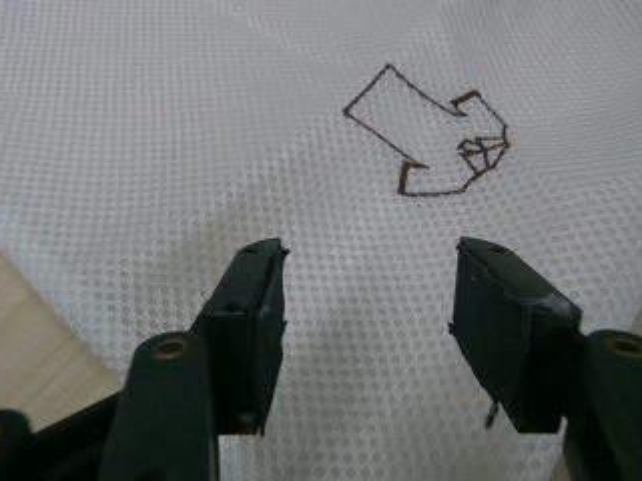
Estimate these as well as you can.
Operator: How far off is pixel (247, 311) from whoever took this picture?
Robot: around 7.3 centimetres
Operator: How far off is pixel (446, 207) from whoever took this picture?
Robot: around 16.3 centimetres
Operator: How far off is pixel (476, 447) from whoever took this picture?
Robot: around 12.4 centimetres
